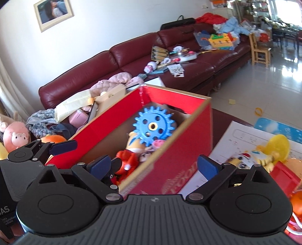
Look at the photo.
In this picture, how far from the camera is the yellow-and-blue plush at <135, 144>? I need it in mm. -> 425 mm
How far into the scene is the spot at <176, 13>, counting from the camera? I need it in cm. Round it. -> 181 cm
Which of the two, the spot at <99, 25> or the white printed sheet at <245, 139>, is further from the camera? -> the spot at <99, 25>
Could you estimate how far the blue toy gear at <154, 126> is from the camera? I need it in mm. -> 425 mm
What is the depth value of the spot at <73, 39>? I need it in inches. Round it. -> 48 in
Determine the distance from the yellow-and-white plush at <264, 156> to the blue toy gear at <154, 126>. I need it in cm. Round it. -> 34 cm
